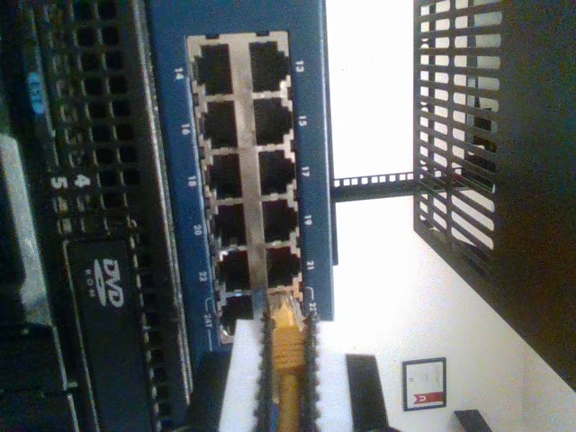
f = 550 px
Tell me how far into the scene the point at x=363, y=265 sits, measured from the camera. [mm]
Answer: The point at x=363, y=265 is at a depth of 2931 mm.
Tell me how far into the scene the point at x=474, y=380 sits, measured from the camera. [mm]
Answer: The point at x=474, y=380 is at a depth of 3260 mm.
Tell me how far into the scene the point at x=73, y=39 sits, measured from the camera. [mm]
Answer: The point at x=73, y=39 is at a depth of 126 mm.
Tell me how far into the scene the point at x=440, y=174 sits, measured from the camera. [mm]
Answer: The point at x=440, y=174 is at a depth of 519 mm.
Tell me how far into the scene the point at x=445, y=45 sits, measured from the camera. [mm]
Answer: The point at x=445, y=45 is at a depth of 475 mm.
